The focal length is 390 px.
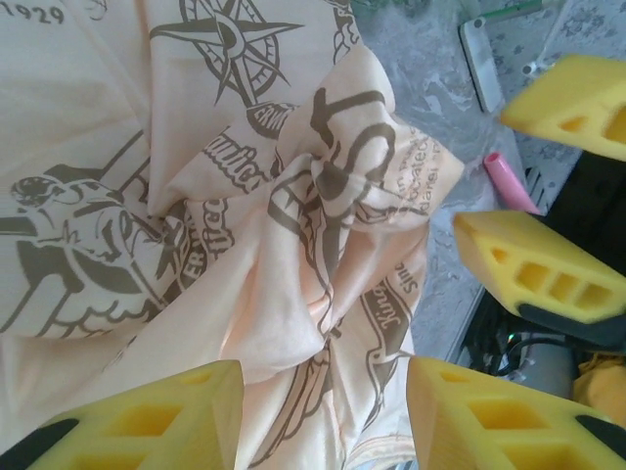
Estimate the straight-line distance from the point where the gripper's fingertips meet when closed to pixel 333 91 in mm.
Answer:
77

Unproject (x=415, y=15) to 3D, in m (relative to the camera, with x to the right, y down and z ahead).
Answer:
(0.095, -0.215, 0.371)

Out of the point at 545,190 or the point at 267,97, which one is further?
the point at 545,190

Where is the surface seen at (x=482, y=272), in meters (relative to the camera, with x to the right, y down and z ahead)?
(0.059, 0.013, 0.138)

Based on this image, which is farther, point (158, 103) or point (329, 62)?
point (329, 62)

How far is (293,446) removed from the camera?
0.16 meters

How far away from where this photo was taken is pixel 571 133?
0.357 ft

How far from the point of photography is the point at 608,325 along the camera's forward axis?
0.443 ft

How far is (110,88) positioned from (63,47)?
2.0cm

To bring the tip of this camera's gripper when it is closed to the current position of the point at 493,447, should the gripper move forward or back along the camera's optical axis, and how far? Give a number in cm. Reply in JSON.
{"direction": "back", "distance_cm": 3.8}

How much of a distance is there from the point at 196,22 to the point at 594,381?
0.78 meters

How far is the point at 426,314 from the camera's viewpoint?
1.099 feet

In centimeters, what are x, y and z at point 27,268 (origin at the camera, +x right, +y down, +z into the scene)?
(-10.1, 1.2, 13.3)

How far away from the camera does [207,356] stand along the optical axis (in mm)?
117

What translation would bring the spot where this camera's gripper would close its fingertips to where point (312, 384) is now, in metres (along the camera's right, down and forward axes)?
(-0.004, 0.030, 0.076)

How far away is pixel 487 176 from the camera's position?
46.9 cm

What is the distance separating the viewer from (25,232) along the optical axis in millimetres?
135

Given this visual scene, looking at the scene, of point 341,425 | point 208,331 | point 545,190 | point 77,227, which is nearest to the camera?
point 208,331

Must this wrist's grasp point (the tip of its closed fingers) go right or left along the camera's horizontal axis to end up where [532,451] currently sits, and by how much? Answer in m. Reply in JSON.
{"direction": "right", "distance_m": 0.031}

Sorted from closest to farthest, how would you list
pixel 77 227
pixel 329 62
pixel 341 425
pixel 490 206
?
1. pixel 77 227
2. pixel 341 425
3. pixel 329 62
4. pixel 490 206

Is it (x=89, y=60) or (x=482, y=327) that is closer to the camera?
(x=89, y=60)

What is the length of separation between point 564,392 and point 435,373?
714 millimetres

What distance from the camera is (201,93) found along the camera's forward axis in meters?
0.19

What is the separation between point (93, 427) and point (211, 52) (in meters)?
0.18

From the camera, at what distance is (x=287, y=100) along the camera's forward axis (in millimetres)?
234

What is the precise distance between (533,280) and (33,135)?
0.19m
